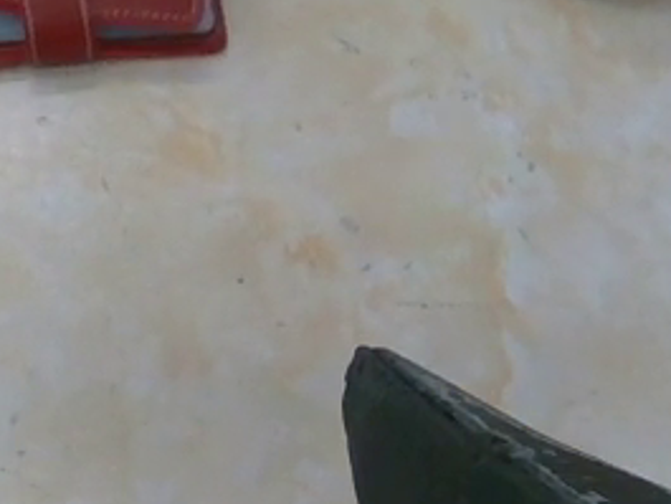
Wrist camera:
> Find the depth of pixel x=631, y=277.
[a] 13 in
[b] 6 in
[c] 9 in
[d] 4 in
[a]
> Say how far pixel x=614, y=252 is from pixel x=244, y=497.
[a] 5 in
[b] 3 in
[a]
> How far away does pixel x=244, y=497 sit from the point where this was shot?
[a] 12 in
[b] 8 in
[a]
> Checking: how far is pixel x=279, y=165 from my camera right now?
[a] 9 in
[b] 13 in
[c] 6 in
[b]
